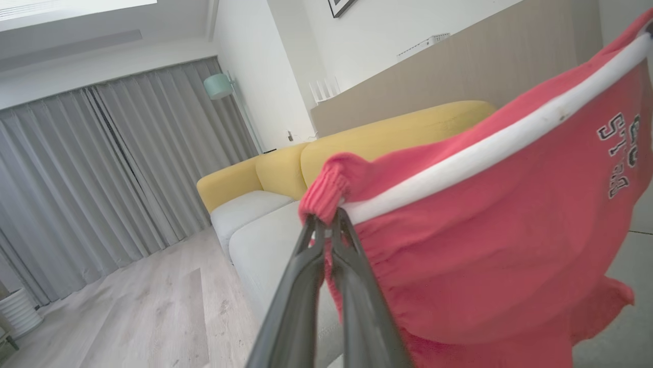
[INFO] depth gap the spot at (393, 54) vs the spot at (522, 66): 2.1ft
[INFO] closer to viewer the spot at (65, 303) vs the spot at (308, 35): the spot at (308, 35)
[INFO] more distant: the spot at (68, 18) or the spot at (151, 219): the spot at (151, 219)
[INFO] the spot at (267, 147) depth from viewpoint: 10.2ft
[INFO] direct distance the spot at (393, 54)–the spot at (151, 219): 10.6ft
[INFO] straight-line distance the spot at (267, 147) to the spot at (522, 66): 8.9ft
